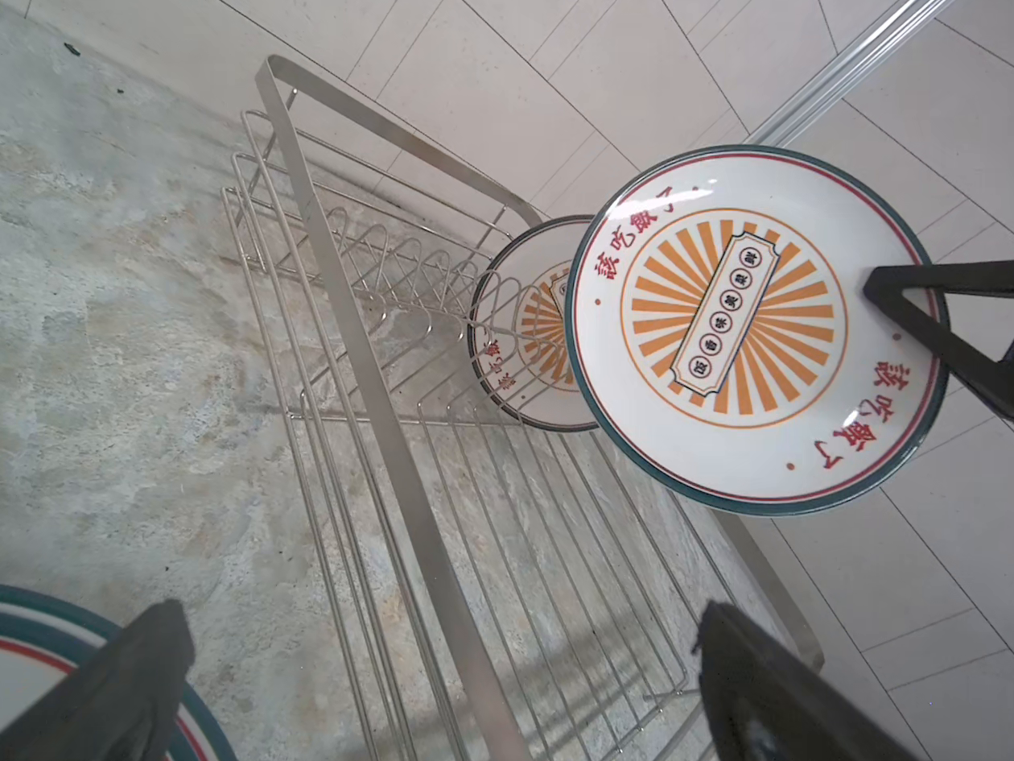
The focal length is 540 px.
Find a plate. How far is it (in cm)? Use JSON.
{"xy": [753, 382], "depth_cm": 27.9}
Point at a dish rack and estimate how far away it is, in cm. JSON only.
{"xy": [506, 549], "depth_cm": 37.5}
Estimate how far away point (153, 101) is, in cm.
41.6
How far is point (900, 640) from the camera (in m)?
0.597
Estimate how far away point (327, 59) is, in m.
0.511
